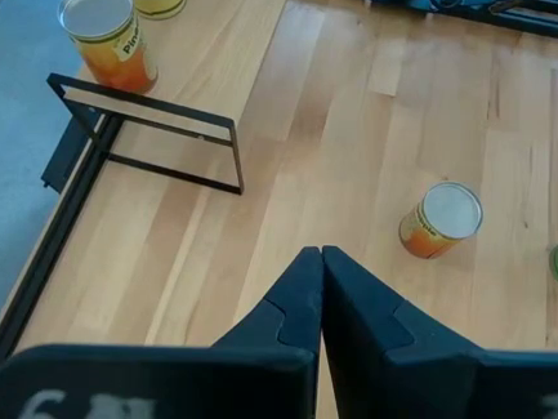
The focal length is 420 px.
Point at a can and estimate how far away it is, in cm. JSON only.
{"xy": [445, 218], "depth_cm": 46.6}
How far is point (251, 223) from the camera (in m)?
0.56
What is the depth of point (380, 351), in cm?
6.0
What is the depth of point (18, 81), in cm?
165.8
